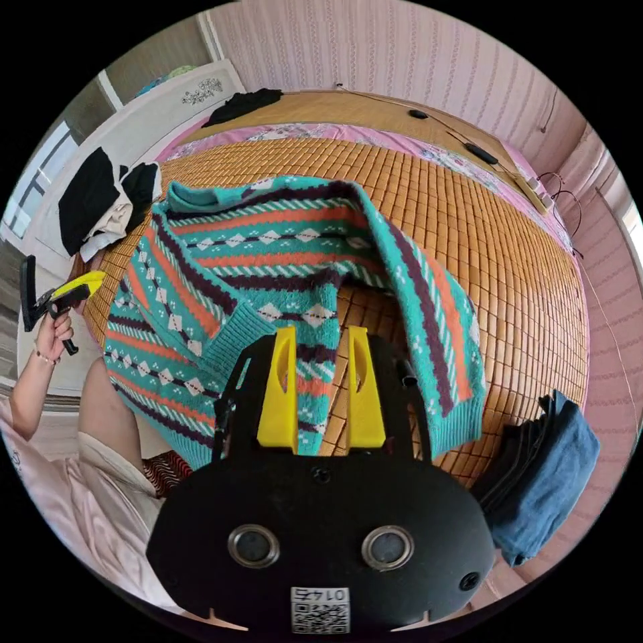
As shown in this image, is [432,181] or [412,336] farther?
[432,181]

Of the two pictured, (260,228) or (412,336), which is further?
(260,228)

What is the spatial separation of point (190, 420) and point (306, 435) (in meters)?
0.17

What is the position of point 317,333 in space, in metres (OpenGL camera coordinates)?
(-0.008, -0.006, -0.227)

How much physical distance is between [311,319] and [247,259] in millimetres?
144

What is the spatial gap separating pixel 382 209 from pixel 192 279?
34.6 centimetres

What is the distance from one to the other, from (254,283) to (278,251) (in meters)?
0.06

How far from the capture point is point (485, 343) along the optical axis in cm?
22.1

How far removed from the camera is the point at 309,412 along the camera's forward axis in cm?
19.9

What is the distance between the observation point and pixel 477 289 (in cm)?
24.1

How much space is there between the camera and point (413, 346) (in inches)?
7.59

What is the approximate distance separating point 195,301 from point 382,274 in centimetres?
27.9

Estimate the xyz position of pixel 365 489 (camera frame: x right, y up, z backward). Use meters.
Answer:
(0.012, -0.045, -0.040)

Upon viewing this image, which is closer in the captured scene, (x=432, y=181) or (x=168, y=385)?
(x=168, y=385)

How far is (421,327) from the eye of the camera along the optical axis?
19.6cm

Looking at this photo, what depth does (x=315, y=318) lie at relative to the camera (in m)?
0.23

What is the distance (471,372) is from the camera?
0.664ft

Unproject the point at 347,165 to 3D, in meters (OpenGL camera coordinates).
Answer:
(0.055, 0.369, -0.330)

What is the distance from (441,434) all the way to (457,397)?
5.3 cm

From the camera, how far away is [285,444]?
5.8cm

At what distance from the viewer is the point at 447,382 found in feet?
0.65
